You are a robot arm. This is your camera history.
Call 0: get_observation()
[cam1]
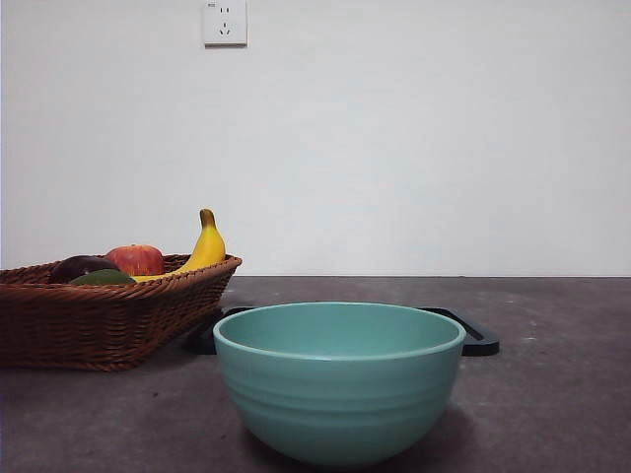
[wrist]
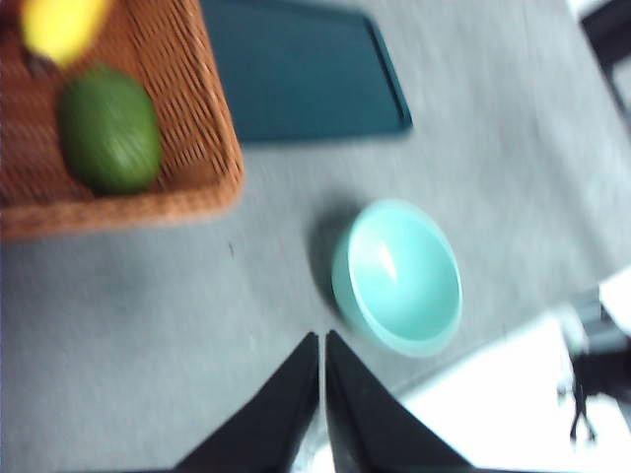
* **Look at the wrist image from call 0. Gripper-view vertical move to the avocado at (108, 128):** up
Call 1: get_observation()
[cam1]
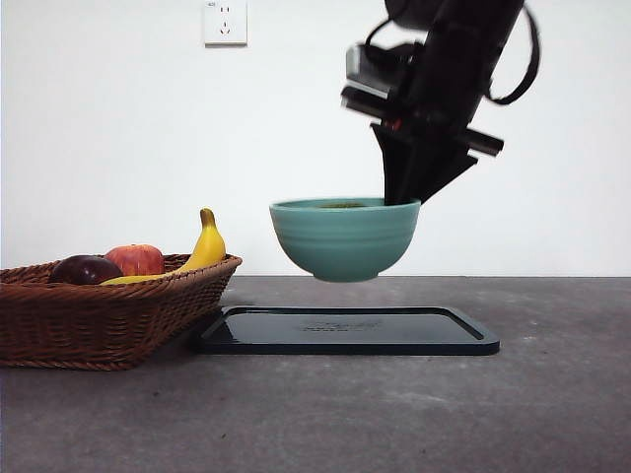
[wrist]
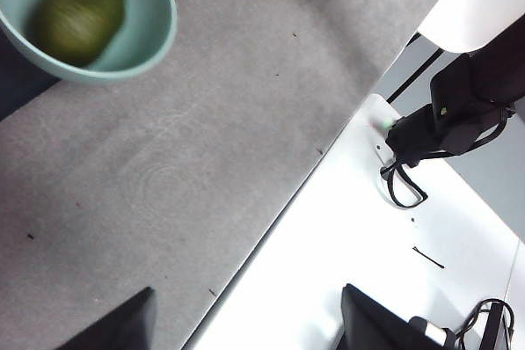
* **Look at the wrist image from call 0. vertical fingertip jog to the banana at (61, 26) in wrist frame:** up: 9.6 cm
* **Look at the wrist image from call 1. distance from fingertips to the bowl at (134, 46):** 30.7 cm
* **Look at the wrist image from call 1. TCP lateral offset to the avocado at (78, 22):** left: 13.7 cm
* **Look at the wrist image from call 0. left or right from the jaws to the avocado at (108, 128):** left
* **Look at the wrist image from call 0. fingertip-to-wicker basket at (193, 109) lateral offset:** left: 9.0 cm
